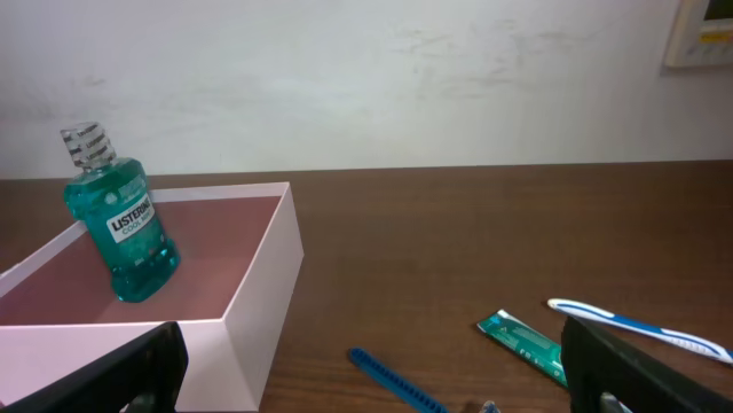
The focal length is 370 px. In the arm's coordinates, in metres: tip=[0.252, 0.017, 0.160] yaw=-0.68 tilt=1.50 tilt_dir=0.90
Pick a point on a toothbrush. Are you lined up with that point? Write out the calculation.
Toothbrush: at (695, 344)
Going straight down, the gripper lands: below the picture
Error right in the picture: about 0.234 m
Error up in the picture: about 0.129 m
Picture right, in the arm's axes = (cos(yaw), sin(yaw)) = (cos(-0.68), sin(-0.68)) = (0.778, -0.629)
Picture up, in the arm's axes = (-sin(yaw), cos(yaw)) = (0.629, 0.778)
Move = error right * picture right + error up * picture up = 0.234 * (0.778, -0.629) + 0.129 * (0.629, 0.778) = (0.263, -0.047) m
New position = tip + move = (0.252, 0.017) + (0.263, -0.047) = (0.515, -0.030) m
Distance to move = sqrt(0.263^2 + (-0.047)^2) = 0.267 m
Lined up (within 0.02 m)? 0.267 >= 0.02, so no
